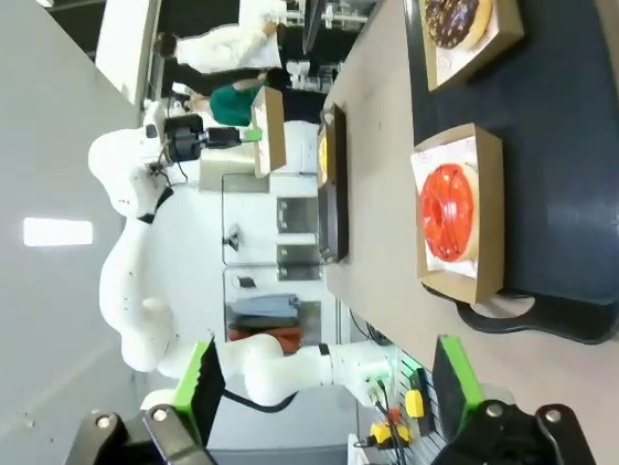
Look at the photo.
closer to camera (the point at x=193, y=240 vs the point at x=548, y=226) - The point at x=548, y=226.
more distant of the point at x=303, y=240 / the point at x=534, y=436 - The point at x=303, y=240.
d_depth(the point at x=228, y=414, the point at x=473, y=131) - 3.8 metres.
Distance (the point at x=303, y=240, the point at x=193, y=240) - 1.2 metres.
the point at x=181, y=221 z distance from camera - 4.2 metres.
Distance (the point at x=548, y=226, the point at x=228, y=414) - 4.4 metres.
